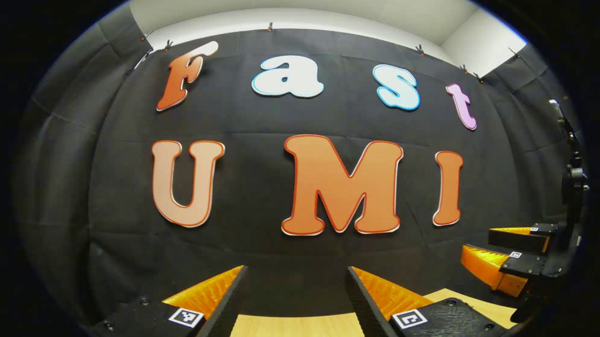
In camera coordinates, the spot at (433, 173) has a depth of 47.9 cm.
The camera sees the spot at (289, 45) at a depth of 54.2 cm.
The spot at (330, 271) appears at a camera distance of 47.9 cm.
